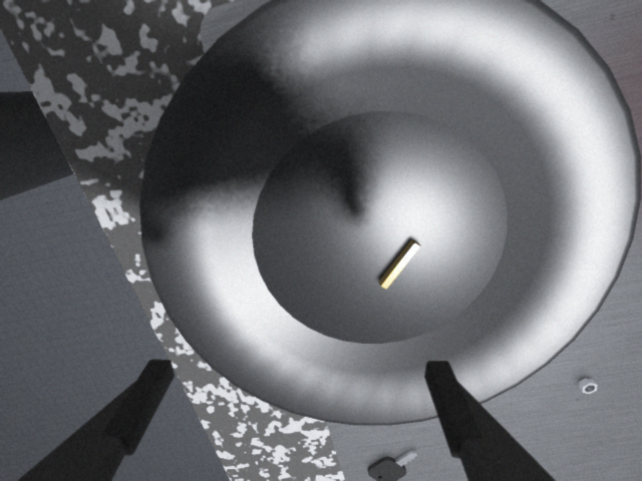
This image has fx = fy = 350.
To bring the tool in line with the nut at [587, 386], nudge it right.
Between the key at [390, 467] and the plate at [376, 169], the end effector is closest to the plate.
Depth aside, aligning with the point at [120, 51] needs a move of 90 mm left and 116 mm up.
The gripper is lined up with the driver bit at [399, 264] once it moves 54 mm right and 5 mm up.
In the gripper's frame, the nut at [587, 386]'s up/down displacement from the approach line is 100 mm down.
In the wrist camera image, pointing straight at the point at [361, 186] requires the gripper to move up.
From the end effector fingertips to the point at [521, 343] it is 159 mm.
